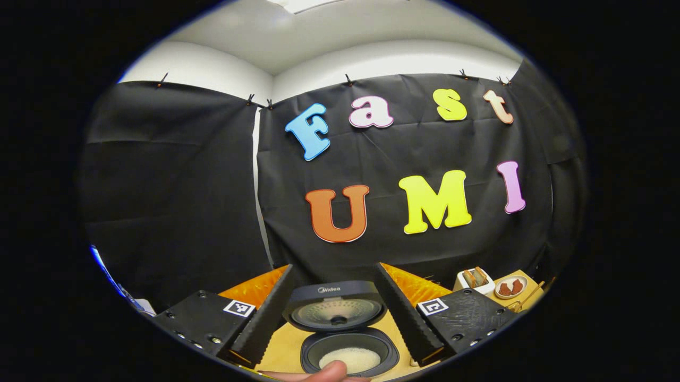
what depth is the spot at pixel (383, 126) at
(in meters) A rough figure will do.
I'd estimate 0.76 meters.

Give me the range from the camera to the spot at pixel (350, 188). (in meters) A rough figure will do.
Estimated at 0.78 meters.

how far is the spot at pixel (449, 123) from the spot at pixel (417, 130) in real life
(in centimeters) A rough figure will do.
Best guess: 18 centimeters.

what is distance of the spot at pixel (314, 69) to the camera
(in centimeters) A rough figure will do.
It's about 107 centimeters away.

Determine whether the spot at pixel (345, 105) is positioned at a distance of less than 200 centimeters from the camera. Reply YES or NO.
YES

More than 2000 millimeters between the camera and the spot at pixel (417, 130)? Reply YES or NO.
NO

